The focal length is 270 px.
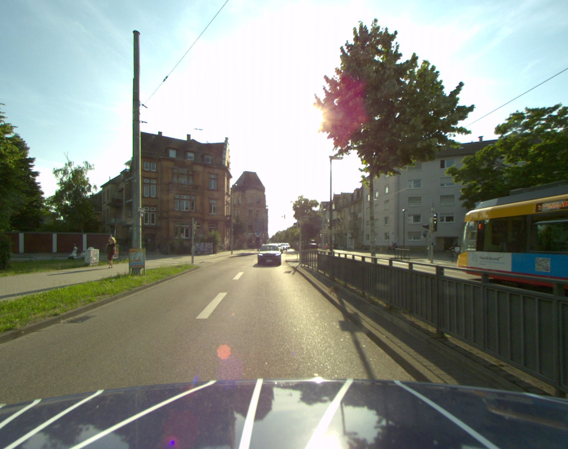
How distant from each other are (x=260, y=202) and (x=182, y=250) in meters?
50.7

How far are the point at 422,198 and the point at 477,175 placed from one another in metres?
22.7

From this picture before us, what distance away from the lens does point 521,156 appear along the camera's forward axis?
980 inches

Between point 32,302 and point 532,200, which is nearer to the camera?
point 32,302

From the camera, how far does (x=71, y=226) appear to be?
1810 inches

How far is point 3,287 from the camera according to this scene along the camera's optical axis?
315 inches

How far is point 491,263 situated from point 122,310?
1268 centimetres

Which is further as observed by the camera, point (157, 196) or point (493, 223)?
point (157, 196)

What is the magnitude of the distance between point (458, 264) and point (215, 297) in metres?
11.2

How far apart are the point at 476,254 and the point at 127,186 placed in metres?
51.2

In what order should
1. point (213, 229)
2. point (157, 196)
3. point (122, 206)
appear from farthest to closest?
point (122, 206), point (213, 229), point (157, 196)

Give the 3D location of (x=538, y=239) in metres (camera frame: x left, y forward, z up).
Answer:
(-9.90, 11.41, -0.66)

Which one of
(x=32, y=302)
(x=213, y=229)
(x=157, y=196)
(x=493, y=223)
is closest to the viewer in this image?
(x=32, y=302)

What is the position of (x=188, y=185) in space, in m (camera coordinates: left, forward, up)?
(13.13, 35.52, 5.22)

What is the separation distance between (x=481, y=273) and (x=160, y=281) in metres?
13.1

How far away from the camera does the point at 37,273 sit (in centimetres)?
1108

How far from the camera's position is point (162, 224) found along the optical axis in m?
34.3

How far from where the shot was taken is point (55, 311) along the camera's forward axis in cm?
573

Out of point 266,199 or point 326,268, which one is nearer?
point 326,268

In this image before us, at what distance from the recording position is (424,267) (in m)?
18.4

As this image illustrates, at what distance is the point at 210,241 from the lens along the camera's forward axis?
107 feet

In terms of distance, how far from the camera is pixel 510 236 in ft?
36.9

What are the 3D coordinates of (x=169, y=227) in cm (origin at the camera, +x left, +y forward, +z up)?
(1522, 3404, -38)
